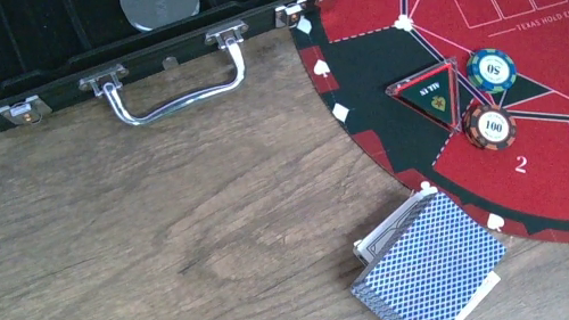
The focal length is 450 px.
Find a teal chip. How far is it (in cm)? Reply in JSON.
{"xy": [491, 66], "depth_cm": 38.0}
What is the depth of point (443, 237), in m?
0.306
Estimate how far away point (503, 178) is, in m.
0.366
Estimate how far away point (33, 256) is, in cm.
30.7
